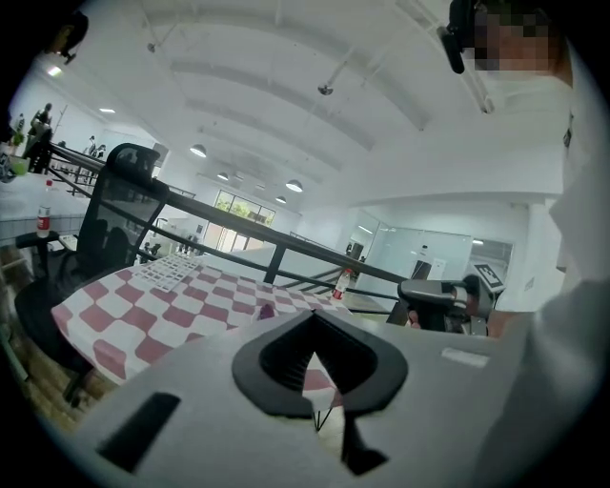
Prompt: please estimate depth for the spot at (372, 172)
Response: 301.5 centimeters or so.

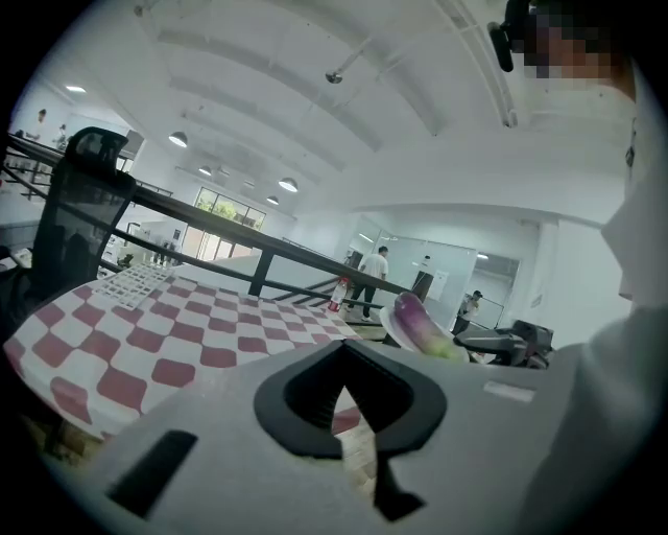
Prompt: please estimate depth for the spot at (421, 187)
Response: 215.3 centimeters or so.

